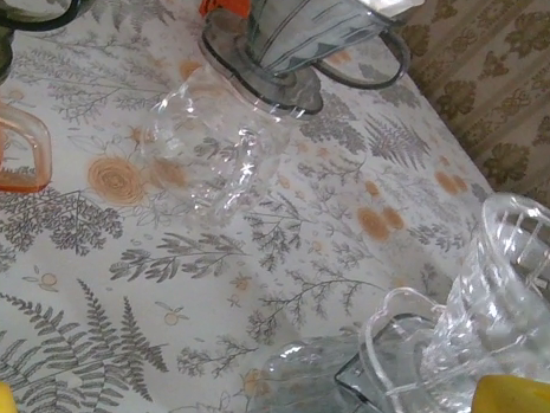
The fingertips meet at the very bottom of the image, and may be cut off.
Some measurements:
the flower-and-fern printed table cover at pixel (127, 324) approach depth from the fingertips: 14.2 centimetres
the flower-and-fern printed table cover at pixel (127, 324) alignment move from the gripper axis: 6.3 centimetres left, 8.9 centimetres down
